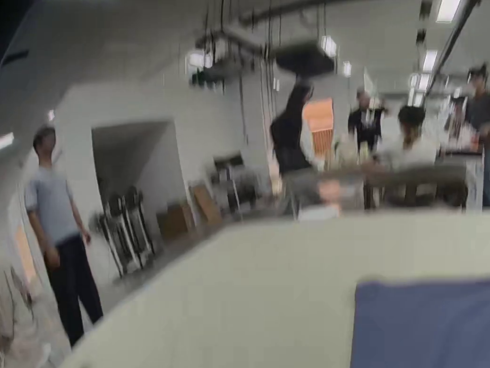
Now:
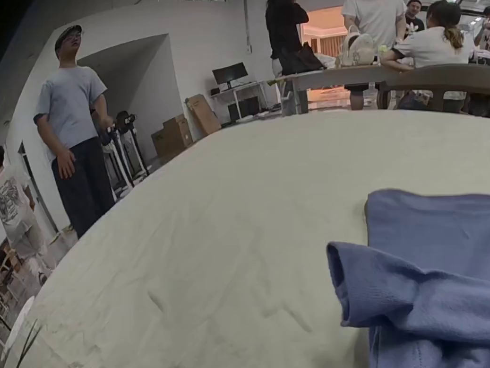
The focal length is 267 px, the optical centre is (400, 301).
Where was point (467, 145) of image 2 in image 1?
[427, 241]
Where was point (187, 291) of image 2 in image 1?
[241, 348]
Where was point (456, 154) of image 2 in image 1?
[417, 251]
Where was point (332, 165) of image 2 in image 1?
[330, 266]
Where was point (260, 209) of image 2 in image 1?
[284, 298]
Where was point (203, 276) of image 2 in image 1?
[251, 339]
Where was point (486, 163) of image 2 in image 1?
[439, 255]
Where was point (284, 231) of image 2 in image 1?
[303, 313]
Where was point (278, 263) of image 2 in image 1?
[302, 332]
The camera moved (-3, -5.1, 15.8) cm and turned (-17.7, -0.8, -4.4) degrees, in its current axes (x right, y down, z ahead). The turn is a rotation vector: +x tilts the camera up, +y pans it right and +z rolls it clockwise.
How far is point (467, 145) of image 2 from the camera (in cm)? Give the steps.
Same point in image 1: (427, 241)
Lens distortion: too large to triangulate
Depth ≈ 46.5 cm
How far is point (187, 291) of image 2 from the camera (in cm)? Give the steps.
Same point in image 1: (241, 348)
Lens distortion: too large to triangulate
Depth ≈ 21.0 cm
